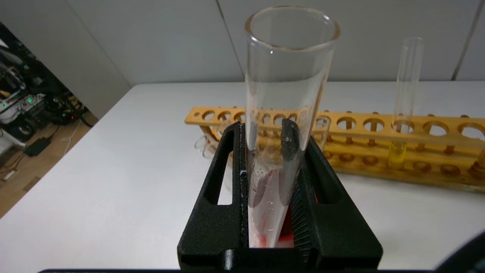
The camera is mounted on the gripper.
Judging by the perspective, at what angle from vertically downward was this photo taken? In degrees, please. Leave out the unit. 49
